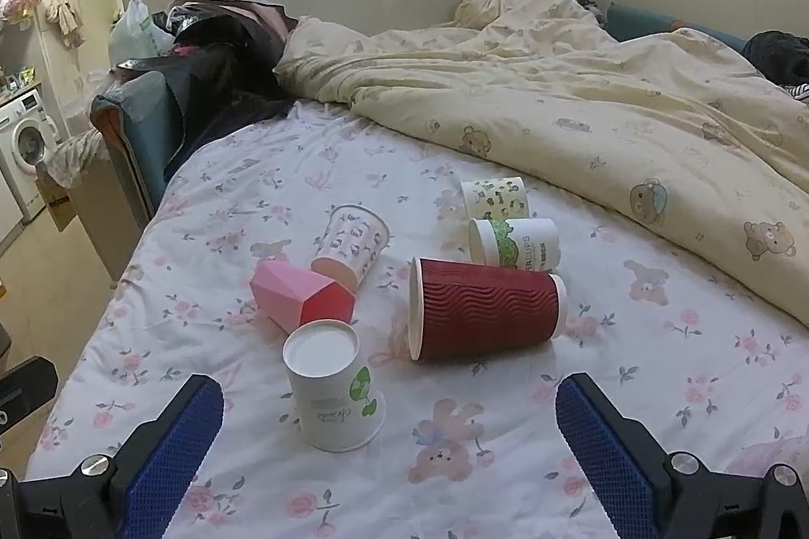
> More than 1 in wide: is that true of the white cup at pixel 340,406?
yes
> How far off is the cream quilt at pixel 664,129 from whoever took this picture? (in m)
0.512 m
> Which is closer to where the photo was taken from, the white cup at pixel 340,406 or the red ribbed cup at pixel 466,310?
the white cup
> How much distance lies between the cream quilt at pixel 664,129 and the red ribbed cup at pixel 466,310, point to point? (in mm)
487 mm
